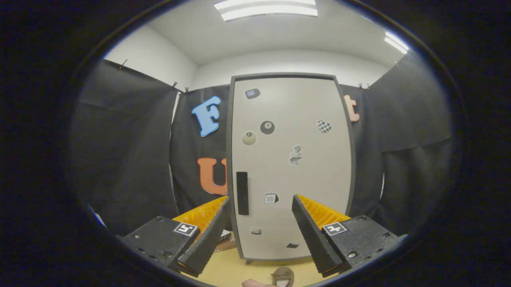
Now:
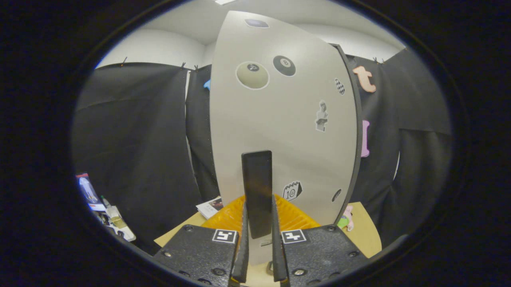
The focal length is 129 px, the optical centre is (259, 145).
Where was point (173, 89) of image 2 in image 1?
[162, 111]
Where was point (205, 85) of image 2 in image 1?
[193, 111]
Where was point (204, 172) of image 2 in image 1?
[184, 195]
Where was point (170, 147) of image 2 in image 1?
[154, 168]
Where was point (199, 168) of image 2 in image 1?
[179, 191]
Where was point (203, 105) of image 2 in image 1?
[188, 131]
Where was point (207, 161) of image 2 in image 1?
[187, 186]
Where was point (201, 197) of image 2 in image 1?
hidden
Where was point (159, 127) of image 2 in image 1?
[145, 147]
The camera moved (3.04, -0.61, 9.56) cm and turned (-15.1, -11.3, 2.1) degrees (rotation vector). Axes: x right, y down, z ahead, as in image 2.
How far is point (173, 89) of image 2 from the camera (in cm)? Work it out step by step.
In image 1: (162, 111)
Lens distortion: too large to triangulate
Estimated depth ≈ 79.4 cm
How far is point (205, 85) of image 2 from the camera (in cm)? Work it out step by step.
In image 1: (193, 111)
Lens distortion: too large to triangulate
Estimated depth ≈ 96.7 cm
